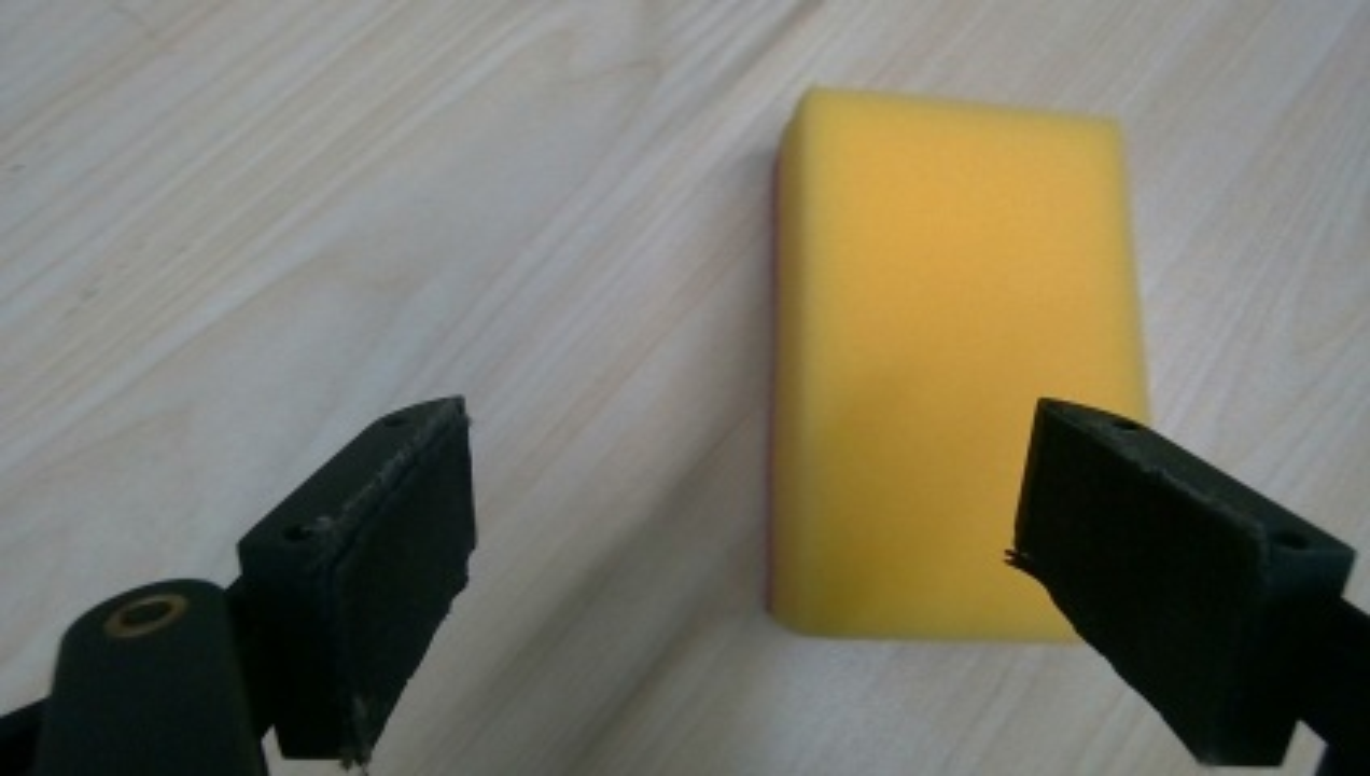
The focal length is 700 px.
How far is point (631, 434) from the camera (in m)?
0.155
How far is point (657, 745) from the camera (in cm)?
14.4
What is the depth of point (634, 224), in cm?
16.5
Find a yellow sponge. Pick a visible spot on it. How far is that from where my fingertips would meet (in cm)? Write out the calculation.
Where the fingertips would meet: at (745, 434), depth: about 11.4 cm
Yellow sponge: at (958, 315), depth: about 14.1 cm
Ahead = object depth - fingertip depth = 14.1 - 11.4 = 2.7 cm
Right of the fingertips: about 4.5 cm
Down from the fingertips: about -2.2 cm
Total distance = sqrt(ahead^2 + right^2 + down^2) = sqrt(2.7^2 + 4.5^2 + (-2.2)^2) = 5.7 cm
